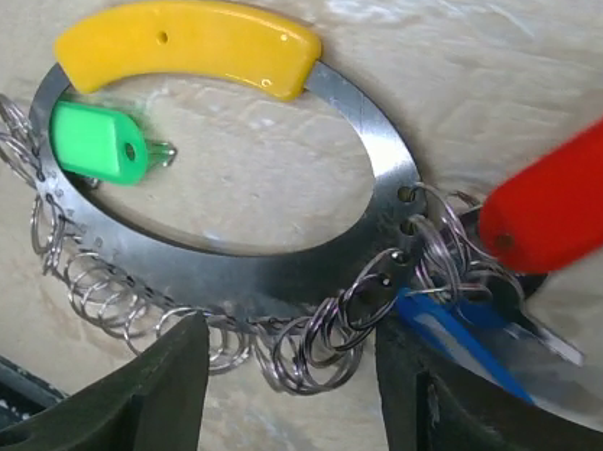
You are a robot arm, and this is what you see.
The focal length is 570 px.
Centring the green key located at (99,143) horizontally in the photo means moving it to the right.
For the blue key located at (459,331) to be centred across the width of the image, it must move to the left.
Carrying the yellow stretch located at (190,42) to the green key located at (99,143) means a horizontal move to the left in the frame.
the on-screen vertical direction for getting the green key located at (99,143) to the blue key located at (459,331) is down
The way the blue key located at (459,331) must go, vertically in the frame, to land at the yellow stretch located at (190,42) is up.
